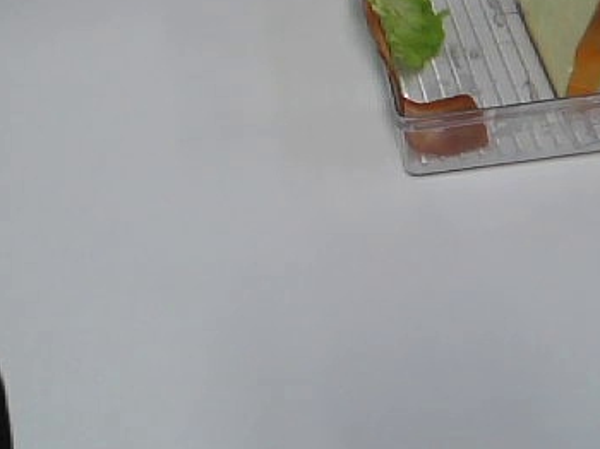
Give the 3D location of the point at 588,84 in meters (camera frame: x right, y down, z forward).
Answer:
(0.159, -0.077, 0.463)

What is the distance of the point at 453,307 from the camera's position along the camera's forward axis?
41.5 centimetres

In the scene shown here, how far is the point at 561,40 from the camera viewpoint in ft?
1.564

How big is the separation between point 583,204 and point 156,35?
0.295 meters

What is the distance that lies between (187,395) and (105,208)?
12.8cm

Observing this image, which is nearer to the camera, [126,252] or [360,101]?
[126,252]

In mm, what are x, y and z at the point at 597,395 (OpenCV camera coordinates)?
(133, 76, 382)

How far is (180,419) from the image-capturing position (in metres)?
0.390

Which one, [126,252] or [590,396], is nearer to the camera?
[590,396]

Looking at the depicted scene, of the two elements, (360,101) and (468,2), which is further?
(468,2)

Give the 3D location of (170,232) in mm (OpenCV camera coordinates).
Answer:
(-70, 4, 458)

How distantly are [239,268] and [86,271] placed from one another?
0.263 feet

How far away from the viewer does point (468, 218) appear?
0.449m

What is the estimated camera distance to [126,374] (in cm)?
40.6

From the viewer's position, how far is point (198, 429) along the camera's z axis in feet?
1.268

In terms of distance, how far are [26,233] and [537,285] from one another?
0.889ft

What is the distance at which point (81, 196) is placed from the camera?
478 millimetres

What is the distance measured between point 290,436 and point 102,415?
8.8 centimetres

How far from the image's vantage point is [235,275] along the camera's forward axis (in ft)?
1.432

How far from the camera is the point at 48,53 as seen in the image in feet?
1.831

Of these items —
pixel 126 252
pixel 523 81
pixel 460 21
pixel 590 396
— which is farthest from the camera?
pixel 460 21

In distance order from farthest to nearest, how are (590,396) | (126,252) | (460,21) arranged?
1. (460,21)
2. (126,252)
3. (590,396)

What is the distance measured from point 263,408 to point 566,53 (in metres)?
0.259
